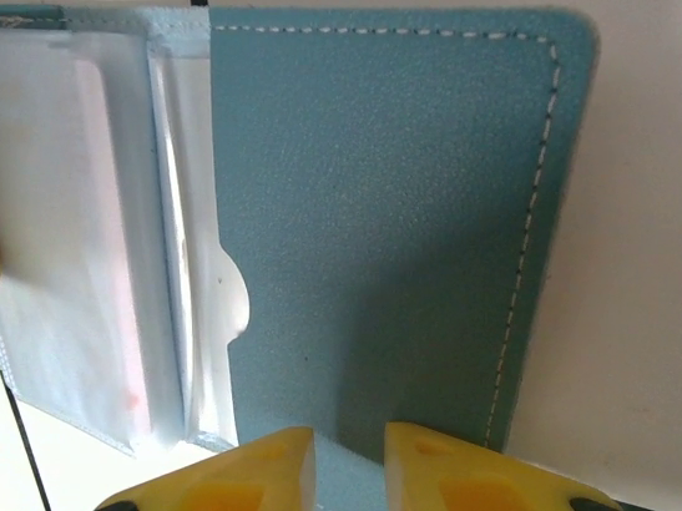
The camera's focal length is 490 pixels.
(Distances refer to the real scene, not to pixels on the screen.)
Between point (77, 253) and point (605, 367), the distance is eleven centimetres.
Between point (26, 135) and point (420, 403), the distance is ten centimetres.
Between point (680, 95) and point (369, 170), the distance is four centimetres.
